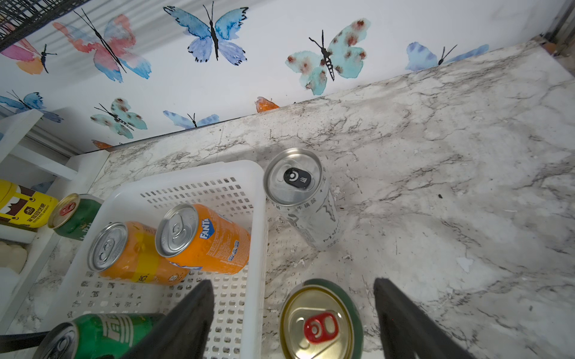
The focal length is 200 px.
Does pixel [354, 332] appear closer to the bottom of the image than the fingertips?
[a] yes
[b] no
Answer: [a] yes
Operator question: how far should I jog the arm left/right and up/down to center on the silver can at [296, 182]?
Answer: Right by 0.005 m and up by 0.009 m
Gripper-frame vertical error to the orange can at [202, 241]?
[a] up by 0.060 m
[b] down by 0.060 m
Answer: [b] down by 0.060 m
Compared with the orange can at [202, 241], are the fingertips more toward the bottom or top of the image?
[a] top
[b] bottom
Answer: [b] bottom
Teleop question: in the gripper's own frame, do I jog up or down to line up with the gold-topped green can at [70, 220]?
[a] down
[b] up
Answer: [a] down
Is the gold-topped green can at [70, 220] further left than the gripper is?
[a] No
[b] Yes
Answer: [b] Yes
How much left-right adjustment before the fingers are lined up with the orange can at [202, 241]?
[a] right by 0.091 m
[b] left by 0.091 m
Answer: [b] left by 0.091 m
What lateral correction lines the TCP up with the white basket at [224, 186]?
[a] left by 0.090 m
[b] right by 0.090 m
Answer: [a] left by 0.090 m
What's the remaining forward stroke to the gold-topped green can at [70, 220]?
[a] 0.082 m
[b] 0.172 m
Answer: [b] 0.172 m
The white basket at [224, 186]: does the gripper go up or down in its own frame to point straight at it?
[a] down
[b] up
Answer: [a] down
